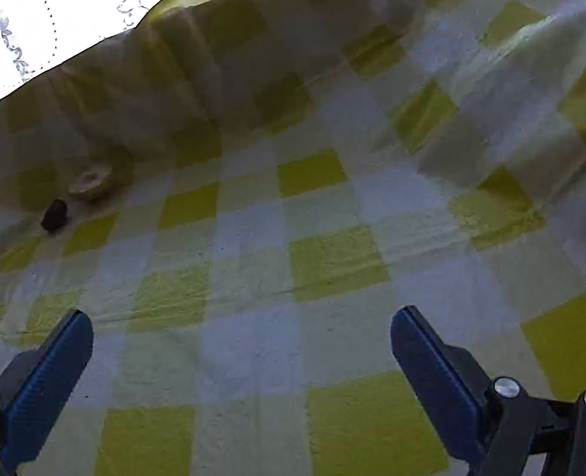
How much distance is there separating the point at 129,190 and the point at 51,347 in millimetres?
340

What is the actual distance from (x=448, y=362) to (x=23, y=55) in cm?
57.2

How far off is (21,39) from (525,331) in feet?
2.033

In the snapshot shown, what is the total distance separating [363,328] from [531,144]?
16.8 centimetres

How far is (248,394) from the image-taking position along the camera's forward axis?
0.172 meters

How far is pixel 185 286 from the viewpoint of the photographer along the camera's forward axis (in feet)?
0.804

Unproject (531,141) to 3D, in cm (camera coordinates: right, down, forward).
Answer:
(16.6, -6.1, 20.5)

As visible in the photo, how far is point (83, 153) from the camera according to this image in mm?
397

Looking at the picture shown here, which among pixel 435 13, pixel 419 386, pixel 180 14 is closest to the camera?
pixel 419 386

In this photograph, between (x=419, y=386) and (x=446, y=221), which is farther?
(x=446, y=221)

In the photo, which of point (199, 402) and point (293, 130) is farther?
point (293, 130)

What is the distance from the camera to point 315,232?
257 mm

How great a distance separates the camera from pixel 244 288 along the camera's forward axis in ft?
0.758

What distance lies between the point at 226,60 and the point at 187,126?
0.303 feet

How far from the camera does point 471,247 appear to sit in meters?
0.209

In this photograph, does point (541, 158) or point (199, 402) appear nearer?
point (199, 402)

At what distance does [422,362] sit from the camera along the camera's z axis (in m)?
0.091

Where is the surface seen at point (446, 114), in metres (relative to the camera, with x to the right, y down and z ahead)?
(0.127, -0.096, 0.265)

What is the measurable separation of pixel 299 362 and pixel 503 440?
0.444 ft

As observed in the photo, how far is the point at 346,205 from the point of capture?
0.270 metres

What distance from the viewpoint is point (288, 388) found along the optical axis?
0.562 ft

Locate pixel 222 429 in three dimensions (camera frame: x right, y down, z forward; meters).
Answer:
(-0.032, 0.095, 0.159)

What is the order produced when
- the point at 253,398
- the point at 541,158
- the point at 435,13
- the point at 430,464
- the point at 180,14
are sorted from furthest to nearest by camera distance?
the point at 180,14
the point at 435,13
the point at 541,158
the point at 253,398
the point at 430,464
